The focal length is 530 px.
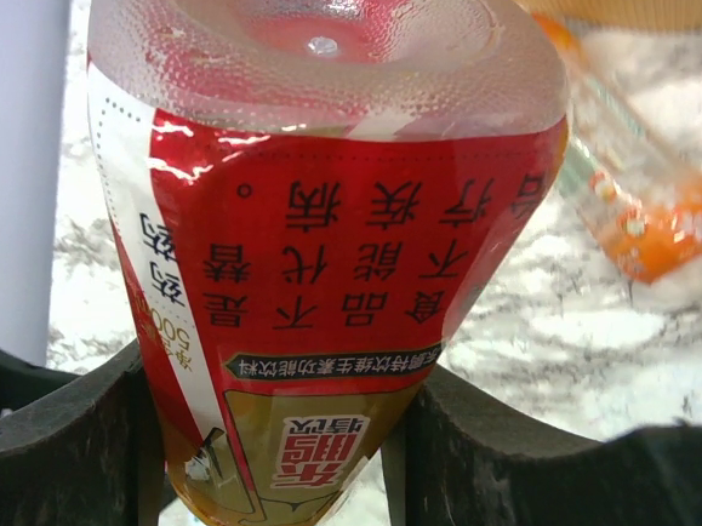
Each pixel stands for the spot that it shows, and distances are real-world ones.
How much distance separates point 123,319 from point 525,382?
1.476 ft

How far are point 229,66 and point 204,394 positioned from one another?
52 millimetres

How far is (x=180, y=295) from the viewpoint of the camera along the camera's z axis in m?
0.069

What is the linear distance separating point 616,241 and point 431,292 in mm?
271

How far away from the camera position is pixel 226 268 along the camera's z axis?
64 mm

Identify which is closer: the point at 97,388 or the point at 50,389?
the point at 97,388

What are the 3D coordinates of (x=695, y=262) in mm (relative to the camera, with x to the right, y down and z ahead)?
(182, 0, 297)

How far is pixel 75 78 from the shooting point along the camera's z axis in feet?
2.244

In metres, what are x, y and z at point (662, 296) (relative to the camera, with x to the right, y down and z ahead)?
(0.191, 0.021, 0.342)

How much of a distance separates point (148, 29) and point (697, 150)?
366mm

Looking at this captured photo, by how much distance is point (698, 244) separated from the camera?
0.932 feet

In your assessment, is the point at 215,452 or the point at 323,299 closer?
the point at 323,299

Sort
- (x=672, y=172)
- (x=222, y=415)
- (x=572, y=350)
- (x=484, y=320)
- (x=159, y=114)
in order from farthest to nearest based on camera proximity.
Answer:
(x=484, y=320) → (x=572, y=350) → (x=672, y=172) → (x=222, y=415) → (x=159, y=114)

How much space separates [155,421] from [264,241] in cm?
6.9

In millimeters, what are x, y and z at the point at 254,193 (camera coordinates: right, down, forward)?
(-11, -8, 57)

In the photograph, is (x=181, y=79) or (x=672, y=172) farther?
(x=672, y=172)

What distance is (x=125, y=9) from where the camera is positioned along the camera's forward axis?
0.063 m

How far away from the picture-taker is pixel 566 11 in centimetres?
35.7

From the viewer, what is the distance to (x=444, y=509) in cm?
7.5

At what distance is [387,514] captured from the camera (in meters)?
0.421

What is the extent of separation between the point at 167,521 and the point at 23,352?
1.279 feet

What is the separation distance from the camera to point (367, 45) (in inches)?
2.92

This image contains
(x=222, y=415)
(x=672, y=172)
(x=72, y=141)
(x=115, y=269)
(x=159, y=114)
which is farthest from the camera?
(x=72, y=141)
